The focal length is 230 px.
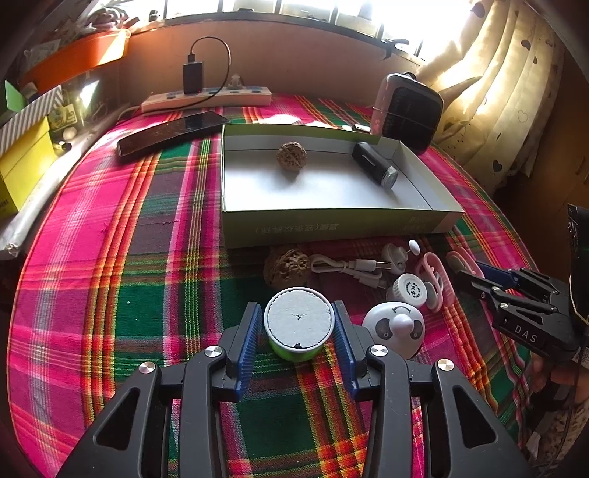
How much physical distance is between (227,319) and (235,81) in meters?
0.441

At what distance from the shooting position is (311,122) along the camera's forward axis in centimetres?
34.1

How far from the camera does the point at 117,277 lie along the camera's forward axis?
126 millimetres

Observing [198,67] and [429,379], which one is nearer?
[429,379]

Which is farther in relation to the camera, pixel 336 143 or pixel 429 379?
pixel 336 143

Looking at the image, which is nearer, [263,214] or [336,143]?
[263,214]

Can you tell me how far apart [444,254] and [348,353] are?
184 millimetres

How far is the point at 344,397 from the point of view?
109mm

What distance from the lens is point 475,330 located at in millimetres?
148

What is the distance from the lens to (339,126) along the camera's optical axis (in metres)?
0.355

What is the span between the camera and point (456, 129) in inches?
19.06

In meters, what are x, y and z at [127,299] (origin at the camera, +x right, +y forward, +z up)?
(-0.112, 0.120, -0.033)

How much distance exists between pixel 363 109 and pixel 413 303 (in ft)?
1.815

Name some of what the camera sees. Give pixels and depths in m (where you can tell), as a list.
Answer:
- black torch (376, 170): 0.236 m
- dark phone (169, 132): 0.237 m
- white lid (298, 320): 0.103 m
- walnut (287, 267): 0.130 m
- power strip (206, 99): 0.324 m
- white cable (346, 267)

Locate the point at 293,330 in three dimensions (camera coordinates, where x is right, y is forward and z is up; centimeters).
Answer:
(0.0, 10.1, -3.7)

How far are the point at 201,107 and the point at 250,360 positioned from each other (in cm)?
42.8

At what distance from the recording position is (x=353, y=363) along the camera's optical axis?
7.3cm

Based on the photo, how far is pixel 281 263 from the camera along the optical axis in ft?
0.430
